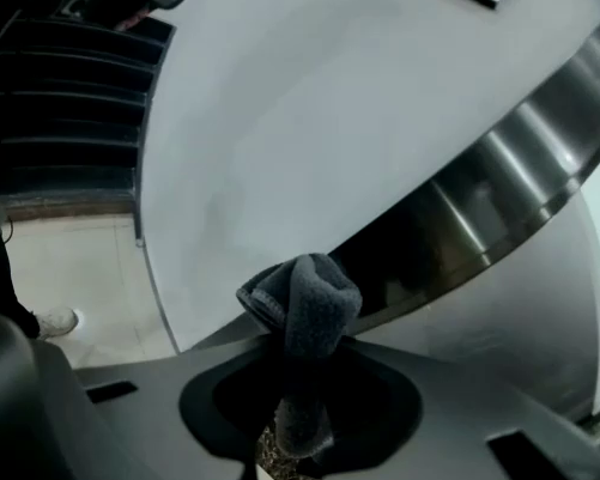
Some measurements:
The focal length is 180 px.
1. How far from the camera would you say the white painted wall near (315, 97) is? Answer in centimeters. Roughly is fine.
About 20 cm.
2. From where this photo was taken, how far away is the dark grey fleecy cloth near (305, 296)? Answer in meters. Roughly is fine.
About 0.08 m.
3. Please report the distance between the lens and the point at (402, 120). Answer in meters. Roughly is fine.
About 0.15 m.
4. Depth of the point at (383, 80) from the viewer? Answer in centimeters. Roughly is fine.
About 15 cm.
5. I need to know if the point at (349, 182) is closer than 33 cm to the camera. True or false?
True.
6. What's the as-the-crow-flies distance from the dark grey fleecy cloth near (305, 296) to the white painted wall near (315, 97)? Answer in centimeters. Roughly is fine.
About 24 cm.
